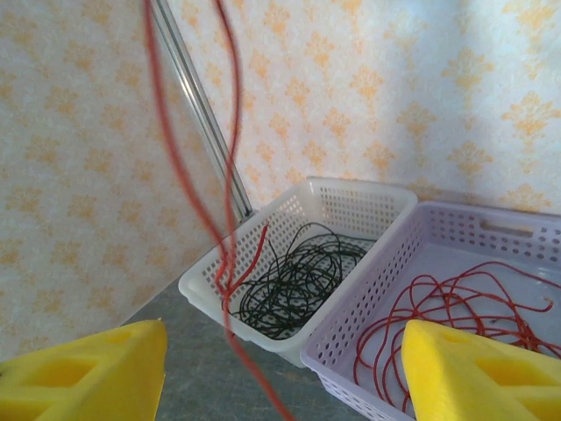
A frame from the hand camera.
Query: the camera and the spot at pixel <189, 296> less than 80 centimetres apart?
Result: yes
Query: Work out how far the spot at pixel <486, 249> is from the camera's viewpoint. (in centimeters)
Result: Roughly 52.4 centimetres.
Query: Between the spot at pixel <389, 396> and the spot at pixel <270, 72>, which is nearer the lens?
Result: The spot at pixel <389, 396> is closest.
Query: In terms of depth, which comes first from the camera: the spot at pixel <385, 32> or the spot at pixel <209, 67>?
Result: Closer: the spot at pixel <385, 32>
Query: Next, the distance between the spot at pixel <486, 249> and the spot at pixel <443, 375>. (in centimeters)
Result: They're about 53.3 centimetres apart.
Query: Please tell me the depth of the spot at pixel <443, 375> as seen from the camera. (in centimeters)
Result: It's 7.1 centimetres away.
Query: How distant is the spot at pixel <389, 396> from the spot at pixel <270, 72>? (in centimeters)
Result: Roughly 55.2 centimetres.
